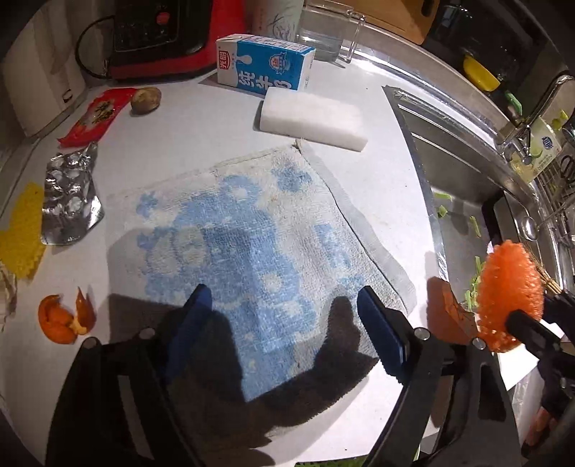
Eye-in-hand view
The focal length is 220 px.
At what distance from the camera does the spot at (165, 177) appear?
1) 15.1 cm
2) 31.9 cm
1
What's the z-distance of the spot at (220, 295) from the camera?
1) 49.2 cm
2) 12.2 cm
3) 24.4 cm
2
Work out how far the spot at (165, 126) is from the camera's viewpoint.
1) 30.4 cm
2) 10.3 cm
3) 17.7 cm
3
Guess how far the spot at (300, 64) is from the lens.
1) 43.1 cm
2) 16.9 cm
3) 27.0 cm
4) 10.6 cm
2
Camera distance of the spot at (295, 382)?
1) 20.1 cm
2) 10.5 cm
2
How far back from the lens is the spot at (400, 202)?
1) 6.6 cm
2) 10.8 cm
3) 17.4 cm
3
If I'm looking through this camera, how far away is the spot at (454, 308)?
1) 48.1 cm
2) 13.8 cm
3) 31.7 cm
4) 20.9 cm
2
